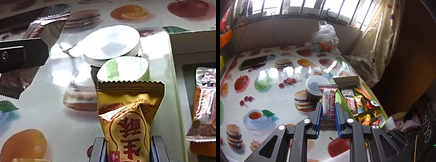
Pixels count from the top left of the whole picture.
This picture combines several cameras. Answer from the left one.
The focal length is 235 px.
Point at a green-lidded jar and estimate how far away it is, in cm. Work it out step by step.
Pixel: (125, 69)
Opposite edges: (99, 69), (149, 68)
Apparent size = sqrt((149 - 99)^2 + (69 - 68)^2) = 50 px
Physical size ≈ 4.9 cm
Depth = focal length * physical size / apparent size = 235 * 4.9 / 50 = 23.0 cm
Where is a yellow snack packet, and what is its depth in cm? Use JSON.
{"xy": [129, 128], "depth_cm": 11.3}
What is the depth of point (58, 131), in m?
0.26
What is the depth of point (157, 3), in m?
0.46
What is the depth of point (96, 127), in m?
0.26
